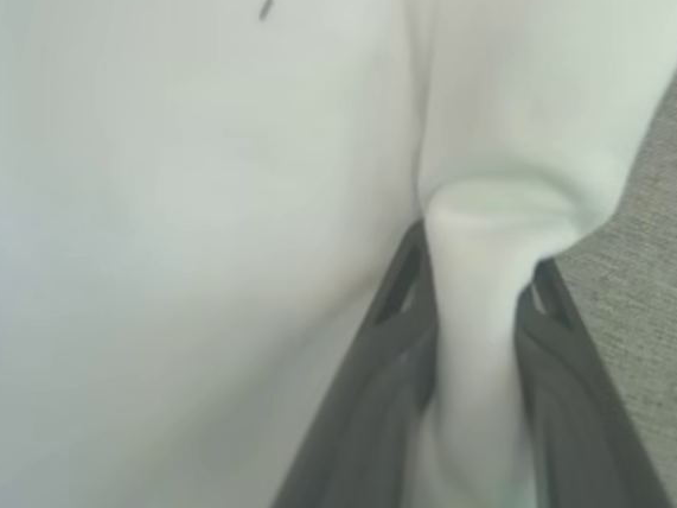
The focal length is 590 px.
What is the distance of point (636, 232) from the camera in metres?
0.116

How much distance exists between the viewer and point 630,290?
0.118m

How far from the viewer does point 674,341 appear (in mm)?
118

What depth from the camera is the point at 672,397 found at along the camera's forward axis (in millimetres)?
119
